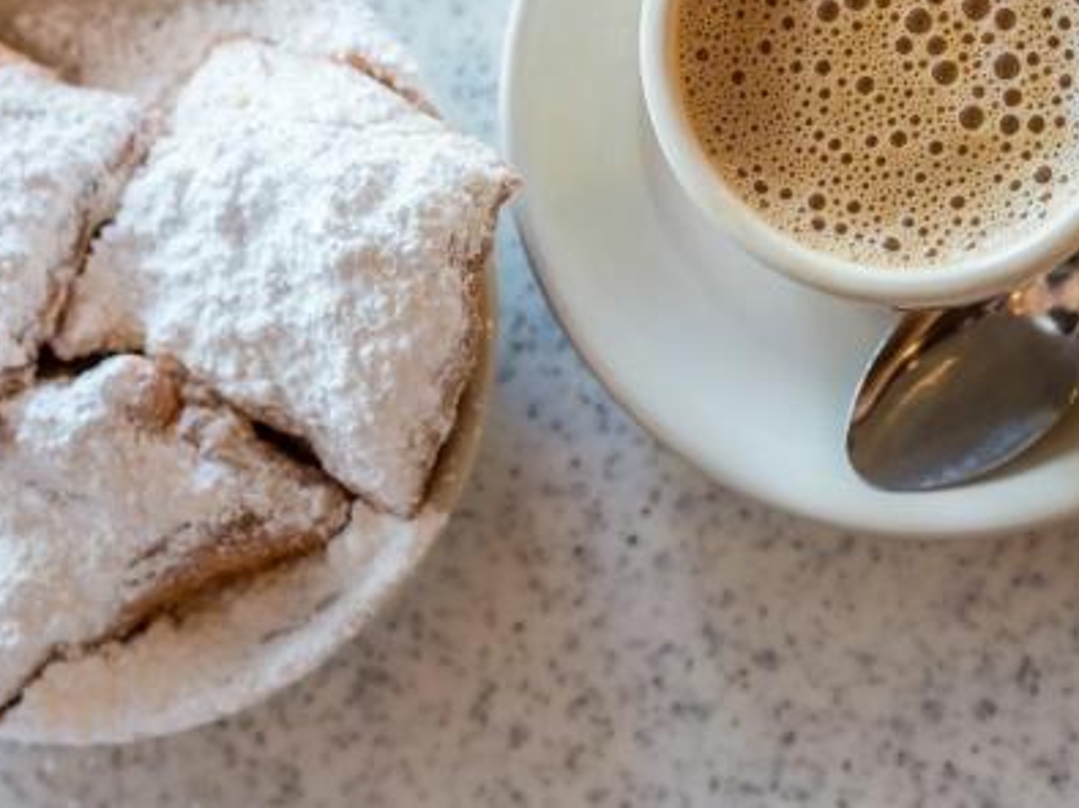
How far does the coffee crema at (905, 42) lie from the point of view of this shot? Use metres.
0.506 metres
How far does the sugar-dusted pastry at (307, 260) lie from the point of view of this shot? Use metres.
0.498 metres
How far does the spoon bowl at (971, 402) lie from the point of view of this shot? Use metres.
0.532 metres
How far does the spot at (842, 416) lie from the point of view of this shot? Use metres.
0.527 metres
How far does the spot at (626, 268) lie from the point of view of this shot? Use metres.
0.530 metres
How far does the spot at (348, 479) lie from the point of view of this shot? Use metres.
0.517 metres
